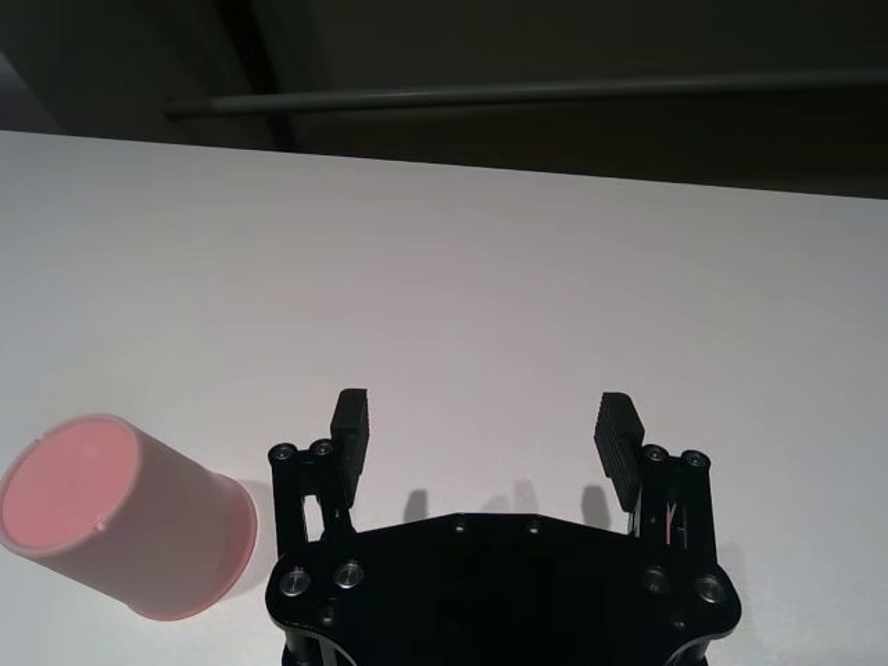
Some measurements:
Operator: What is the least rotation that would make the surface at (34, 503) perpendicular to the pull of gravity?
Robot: 3°
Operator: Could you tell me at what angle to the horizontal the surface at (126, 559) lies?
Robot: 87°
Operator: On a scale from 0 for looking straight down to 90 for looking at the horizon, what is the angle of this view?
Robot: 36°
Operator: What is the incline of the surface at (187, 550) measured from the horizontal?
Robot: 87°
